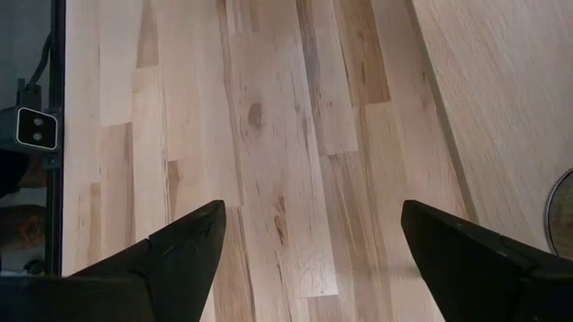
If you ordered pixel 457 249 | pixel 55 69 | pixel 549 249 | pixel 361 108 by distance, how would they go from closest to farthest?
1. pixel 457 249
2. pixel 549 249
3. pixel 361 108
4. pixel 55 69

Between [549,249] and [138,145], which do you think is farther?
[138,145]

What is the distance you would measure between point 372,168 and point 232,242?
17.3cm

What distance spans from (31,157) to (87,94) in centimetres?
10.1

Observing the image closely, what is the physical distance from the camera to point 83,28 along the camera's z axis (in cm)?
39.3

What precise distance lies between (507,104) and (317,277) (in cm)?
22.9

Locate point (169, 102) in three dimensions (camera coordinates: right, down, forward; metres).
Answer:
(-0.152, -0.073, 0.358)

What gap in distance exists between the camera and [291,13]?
0.354m

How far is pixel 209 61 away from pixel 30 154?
23.9 cm

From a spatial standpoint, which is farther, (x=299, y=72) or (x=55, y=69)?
(x=55, y=69)

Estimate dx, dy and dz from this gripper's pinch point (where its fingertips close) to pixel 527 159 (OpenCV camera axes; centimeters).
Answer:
(11.8, -2.0, 4.7)

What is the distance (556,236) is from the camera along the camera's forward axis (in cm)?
14.3

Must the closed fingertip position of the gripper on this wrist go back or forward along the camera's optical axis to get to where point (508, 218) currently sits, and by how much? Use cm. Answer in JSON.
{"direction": "forward", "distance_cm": 4.4}

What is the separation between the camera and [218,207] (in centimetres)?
9.9

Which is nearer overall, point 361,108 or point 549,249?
point 549,249

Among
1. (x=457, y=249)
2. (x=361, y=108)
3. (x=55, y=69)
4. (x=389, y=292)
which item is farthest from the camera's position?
(x=55, y=69)

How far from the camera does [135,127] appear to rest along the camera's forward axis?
358mm

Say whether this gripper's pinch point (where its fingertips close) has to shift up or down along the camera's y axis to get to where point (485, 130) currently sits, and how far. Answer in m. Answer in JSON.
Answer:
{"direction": "up", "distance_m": 0.036}

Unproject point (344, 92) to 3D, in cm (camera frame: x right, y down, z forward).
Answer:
(5.9, -7.8, 32.9)

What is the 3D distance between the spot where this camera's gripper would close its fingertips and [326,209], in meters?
0.207

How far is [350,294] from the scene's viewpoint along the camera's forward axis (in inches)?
11.64

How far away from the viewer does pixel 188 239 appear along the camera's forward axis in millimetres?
75

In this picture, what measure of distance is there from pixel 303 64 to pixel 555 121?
0.800 feet

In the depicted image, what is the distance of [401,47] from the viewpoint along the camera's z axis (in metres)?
0.328

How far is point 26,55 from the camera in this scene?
38.2 cm

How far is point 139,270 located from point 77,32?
18.52 inches

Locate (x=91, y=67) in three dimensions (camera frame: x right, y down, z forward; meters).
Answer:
(-0.266, -0.125, 0.381)
